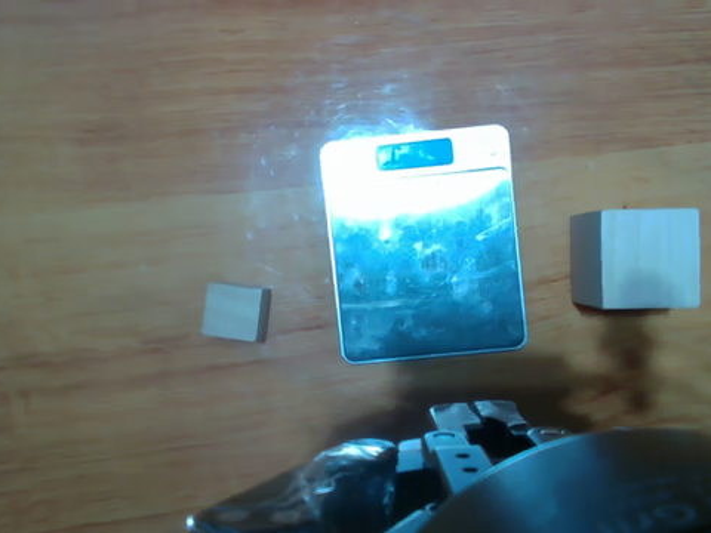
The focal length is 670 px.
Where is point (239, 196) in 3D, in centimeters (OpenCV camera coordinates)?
(-6.8, -4.1, 39.0)

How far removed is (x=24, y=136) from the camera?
39.4cm

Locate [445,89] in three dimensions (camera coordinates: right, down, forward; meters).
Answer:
(0.051, -0.101, 0.385)

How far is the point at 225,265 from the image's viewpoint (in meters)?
0.391

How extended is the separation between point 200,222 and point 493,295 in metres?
0.174

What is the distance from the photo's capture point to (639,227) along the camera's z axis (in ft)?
1.101

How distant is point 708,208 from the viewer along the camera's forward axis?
0.381 metres

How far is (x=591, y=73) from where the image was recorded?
1.255 ft

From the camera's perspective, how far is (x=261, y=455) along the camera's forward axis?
392 millimetres

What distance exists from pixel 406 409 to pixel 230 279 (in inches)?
5.03

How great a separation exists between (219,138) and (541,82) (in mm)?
187

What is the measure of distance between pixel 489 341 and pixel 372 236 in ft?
0.290

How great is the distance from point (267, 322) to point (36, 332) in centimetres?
13.6

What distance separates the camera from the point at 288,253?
15.35 inches

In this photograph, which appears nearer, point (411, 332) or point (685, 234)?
point (685, 234)

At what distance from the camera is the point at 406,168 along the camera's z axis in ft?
1.231

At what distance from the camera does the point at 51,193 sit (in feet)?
1.293

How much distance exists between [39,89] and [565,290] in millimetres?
326

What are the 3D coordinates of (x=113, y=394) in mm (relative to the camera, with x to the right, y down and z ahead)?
(-142, 75, 395)
